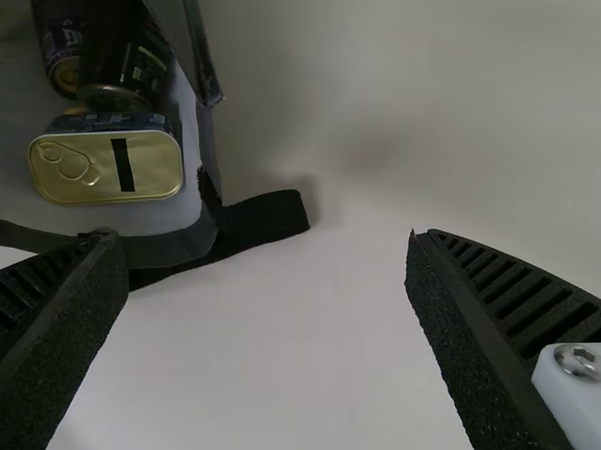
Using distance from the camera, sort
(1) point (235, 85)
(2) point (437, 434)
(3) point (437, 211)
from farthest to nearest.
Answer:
(1) point (235, 85) → (3) point (437, 211) → (2) point (437, 434)

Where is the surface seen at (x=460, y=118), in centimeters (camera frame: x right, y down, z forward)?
(10.7, -7.2, 27.4)

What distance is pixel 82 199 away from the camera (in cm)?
29.6

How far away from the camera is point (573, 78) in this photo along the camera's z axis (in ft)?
0.84

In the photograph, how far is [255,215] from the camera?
0.27 meters

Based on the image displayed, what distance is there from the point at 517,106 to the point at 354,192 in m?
0.12

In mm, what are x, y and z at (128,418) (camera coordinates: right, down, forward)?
(-125, 141, 297)

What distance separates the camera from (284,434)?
10.14 inches

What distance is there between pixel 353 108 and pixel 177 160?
13.5 centimetres

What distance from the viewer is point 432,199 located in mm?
266

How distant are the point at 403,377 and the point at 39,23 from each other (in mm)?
444

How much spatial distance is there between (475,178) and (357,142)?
84 mm

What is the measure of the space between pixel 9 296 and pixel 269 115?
0.875 feet

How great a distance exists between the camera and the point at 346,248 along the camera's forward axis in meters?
0.28

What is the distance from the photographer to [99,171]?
11.38 inches

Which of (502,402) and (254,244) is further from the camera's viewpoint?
(254,244)

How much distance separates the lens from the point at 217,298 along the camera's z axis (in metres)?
0.30

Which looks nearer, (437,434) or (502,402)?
(502,402)

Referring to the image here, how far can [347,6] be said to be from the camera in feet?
1.08

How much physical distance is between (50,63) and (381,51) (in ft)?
0.96

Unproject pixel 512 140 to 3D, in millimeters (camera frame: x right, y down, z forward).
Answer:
(135, -54, 258)

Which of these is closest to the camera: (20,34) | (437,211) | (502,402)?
(502,402)

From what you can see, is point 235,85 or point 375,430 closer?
point 375,430
